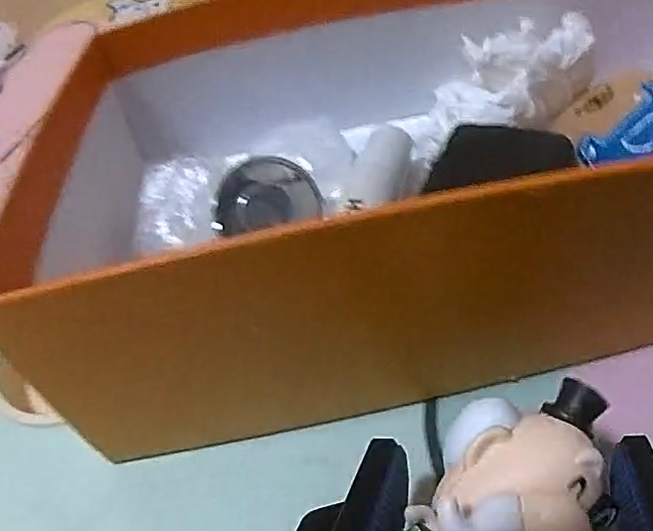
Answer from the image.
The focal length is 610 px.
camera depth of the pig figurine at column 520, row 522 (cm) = 8.8
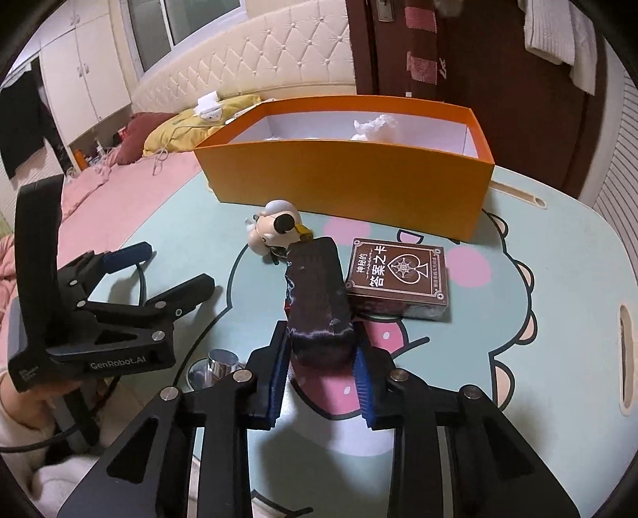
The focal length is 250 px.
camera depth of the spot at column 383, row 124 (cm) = 18.7
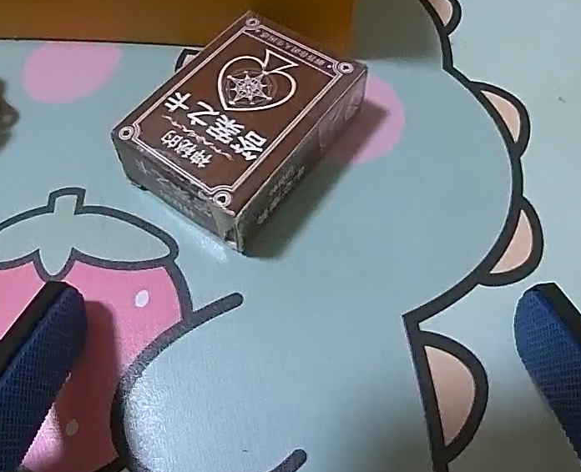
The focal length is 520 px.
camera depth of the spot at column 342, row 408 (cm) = 10.9
